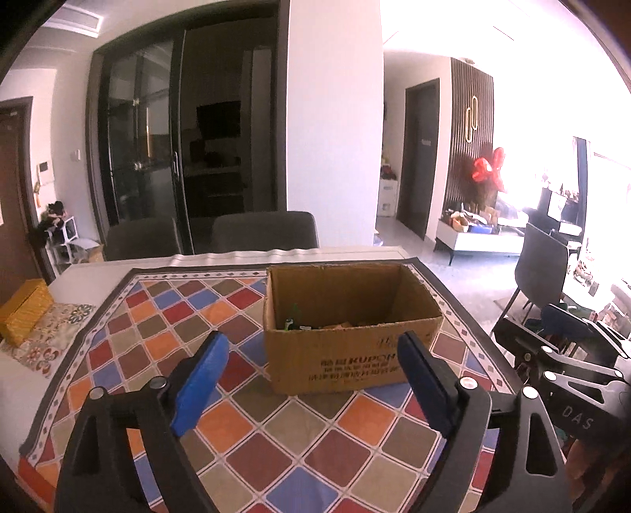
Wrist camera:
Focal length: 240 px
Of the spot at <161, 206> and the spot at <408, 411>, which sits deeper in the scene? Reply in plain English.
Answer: It's the spot at <161, 206>.
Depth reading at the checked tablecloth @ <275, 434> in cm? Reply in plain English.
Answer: 28 centimeters, roughly.
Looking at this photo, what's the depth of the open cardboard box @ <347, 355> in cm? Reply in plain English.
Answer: I'd estimate 29 centimeters.
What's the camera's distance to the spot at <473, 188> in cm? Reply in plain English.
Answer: Estimated at 224 centimeters.
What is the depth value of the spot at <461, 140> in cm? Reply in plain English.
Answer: 197 centimeters.
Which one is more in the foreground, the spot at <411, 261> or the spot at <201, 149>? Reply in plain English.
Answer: Looks like the spot at <411, 261>.
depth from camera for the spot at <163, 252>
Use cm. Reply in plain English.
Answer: I'd estimate 83 centimeters.
